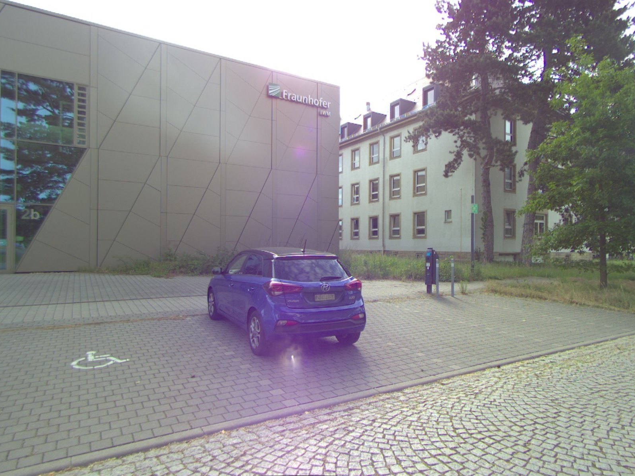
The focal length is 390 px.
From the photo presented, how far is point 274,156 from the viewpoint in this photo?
20.3m

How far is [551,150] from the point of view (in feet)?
43.0

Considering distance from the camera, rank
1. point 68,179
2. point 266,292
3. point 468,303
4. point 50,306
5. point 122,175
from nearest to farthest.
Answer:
1. point 266,292
2. point 50,306
3. point 468,303
4. point 68,179
5. point 122,175

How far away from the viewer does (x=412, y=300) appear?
10.5 metres

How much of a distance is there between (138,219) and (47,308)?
9.17 m

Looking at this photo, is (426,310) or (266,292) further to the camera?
(426,310)

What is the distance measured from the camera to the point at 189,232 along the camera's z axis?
58.7ft

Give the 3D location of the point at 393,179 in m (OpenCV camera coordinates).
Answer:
(7.09, -5.33, 37.14)

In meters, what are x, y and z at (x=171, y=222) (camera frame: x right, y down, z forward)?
(-6.62, -0.68, 17.52)

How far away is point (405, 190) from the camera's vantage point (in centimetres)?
3422

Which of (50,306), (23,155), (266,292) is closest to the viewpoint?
(266,292)

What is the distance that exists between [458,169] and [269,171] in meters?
16.2

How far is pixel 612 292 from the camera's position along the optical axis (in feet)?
35.6

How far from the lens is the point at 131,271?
14.9 m

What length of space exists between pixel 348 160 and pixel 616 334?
35377 millimetres

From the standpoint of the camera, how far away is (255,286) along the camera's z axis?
5690 mm

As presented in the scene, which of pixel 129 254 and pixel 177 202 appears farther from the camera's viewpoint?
pixel 177 202

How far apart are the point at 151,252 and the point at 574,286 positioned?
1597 centimetres

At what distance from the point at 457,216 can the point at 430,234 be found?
2.94 m

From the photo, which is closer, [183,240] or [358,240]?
[183,240]

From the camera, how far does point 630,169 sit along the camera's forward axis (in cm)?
1291

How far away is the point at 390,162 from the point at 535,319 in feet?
94.3

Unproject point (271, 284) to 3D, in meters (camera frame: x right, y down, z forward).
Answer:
(-0.64, 0.62, 5.45)
